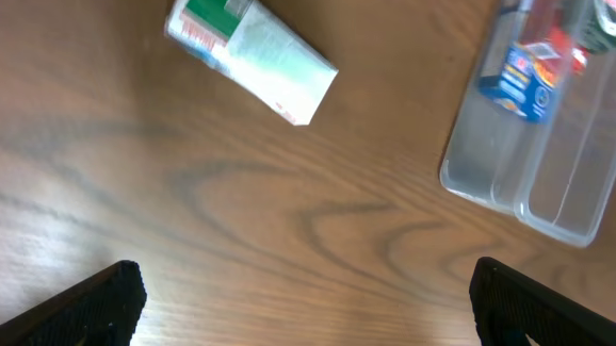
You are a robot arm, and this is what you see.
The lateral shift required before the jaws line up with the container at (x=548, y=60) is 25.4 centimeters right.
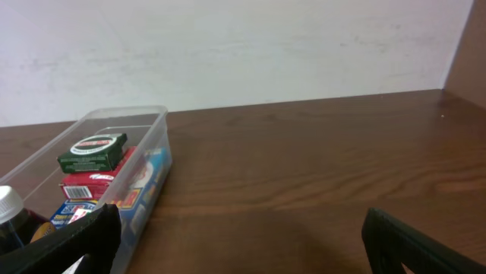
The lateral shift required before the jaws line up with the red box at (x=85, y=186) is 19.2 centimeters left.
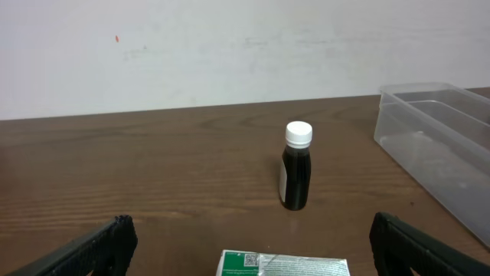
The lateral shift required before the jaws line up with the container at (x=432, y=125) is 23.6 centimeters right.
